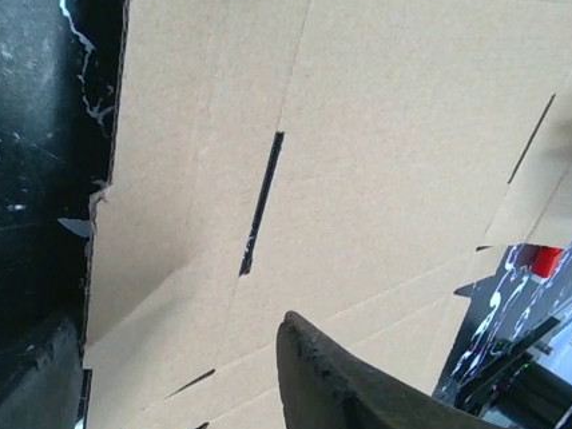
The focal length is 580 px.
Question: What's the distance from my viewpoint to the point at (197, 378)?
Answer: About 19.6 cm.

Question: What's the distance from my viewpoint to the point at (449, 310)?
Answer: About 35.9 cm.

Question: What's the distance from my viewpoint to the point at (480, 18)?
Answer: About 21.2 cm.

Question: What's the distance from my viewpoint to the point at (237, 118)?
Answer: About 14.7 cm.

